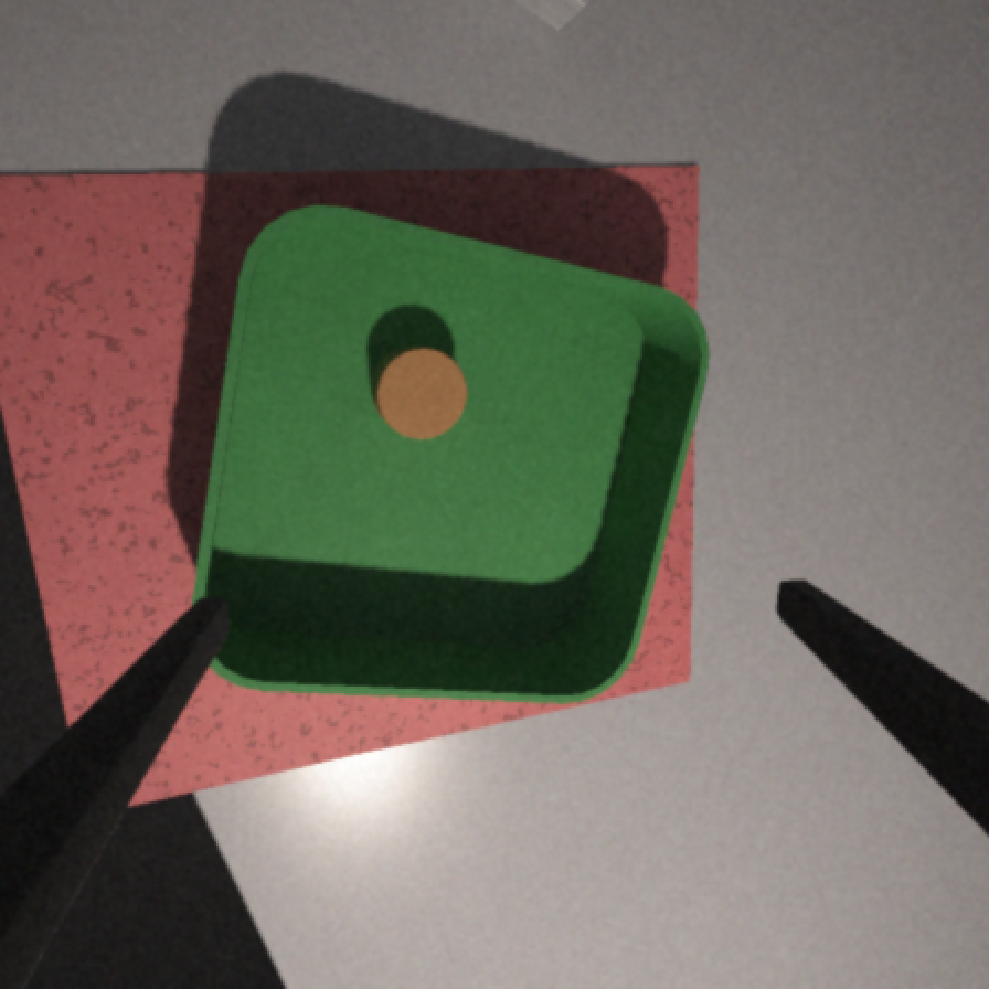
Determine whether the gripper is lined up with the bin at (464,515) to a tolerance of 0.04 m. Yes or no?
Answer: no
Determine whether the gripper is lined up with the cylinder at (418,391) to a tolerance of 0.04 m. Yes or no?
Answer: yes
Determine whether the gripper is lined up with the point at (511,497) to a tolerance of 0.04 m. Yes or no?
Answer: no
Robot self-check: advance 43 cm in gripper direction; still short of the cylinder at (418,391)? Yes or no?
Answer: no
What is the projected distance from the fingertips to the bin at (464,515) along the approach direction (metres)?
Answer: 0.28 m.
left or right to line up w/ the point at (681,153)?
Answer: From what I can see, right.
